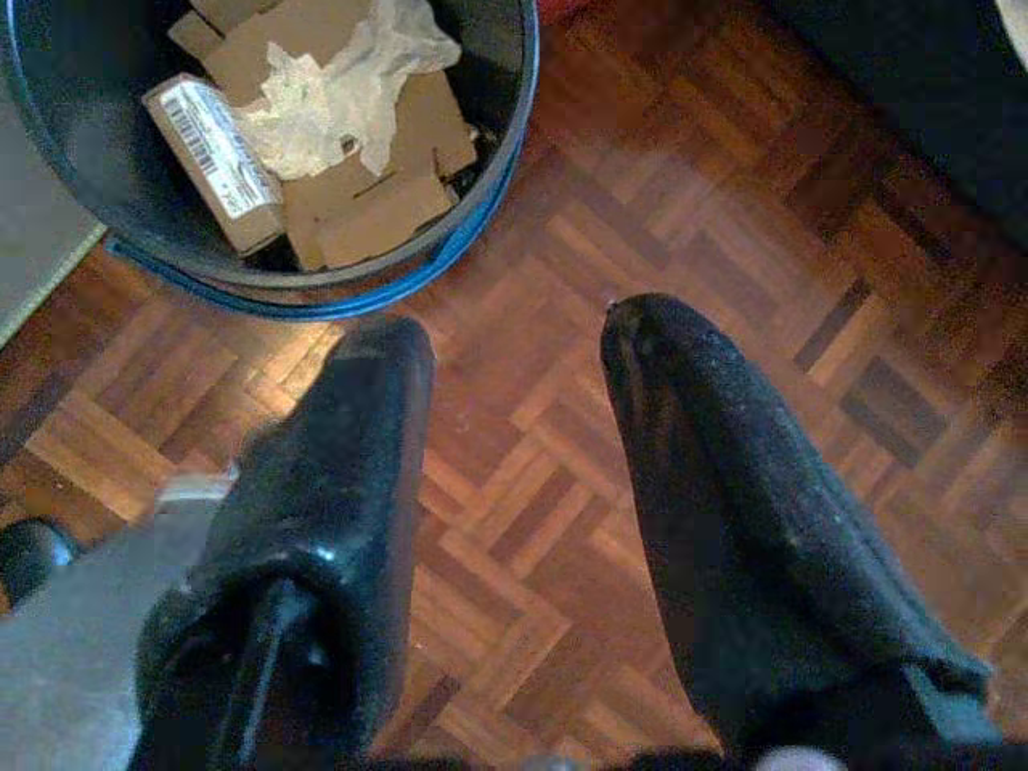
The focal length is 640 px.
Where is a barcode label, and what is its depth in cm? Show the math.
Location: (209, 130)
Edges: (180, 84), (256, 206)
Apparent size = √((256 − 180)² + (206 − 84)²) = 144 px
True size ≈ 9.6 cm
Depth = focal length × true size ÷ apparent size = 640 × 9.6 ÷ 144 = 42.7 cm
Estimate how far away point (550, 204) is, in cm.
64.4
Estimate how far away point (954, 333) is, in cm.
68.0
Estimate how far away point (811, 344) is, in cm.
67.6
